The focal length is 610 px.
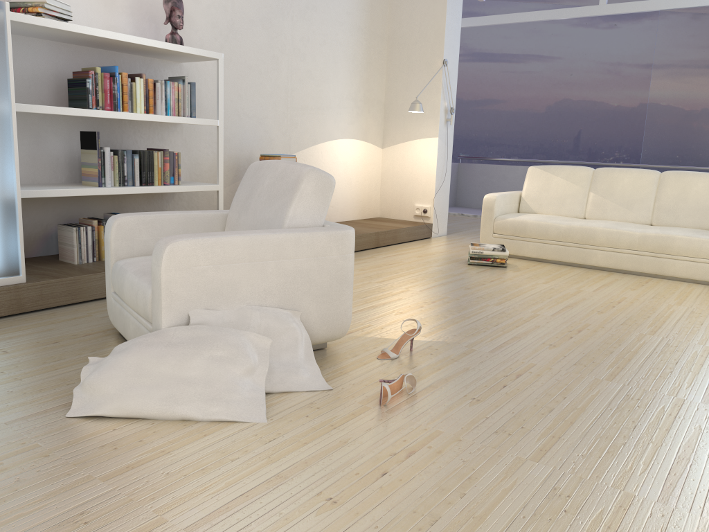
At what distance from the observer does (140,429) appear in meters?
2.00

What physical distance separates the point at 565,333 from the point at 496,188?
715 cm

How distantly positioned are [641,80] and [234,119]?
1087cm

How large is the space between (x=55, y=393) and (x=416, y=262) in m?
3.42

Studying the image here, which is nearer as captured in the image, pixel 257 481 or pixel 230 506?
pixel 230 506

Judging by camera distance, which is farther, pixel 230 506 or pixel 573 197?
pixel 573 197

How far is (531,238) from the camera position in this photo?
18.1 feet

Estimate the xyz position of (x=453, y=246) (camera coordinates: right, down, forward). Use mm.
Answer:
(1011, -201, 6248)

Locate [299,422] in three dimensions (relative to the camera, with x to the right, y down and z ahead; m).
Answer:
(-0.19, 0.53, 2.10)

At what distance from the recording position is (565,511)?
5.37ft

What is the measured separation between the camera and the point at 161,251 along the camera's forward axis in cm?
227

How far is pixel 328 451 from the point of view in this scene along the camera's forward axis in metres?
1.90

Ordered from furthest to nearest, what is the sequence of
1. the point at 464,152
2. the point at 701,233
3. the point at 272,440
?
the point at 464,152 > the point at 701,233 > the point at 272,440

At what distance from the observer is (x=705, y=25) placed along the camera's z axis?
23.7 ft

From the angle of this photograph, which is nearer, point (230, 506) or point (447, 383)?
point (230, 506)

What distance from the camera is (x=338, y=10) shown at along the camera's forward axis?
604cm

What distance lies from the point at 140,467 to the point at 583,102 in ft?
42.9

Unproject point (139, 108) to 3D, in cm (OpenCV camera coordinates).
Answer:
(-139, -102, 397)

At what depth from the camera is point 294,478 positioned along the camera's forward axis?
1745 mm

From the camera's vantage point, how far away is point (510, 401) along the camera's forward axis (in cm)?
236

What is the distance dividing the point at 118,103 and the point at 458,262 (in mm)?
2975

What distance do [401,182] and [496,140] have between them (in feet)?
22.2

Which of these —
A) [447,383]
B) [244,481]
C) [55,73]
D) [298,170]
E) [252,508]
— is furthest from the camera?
[55,73]
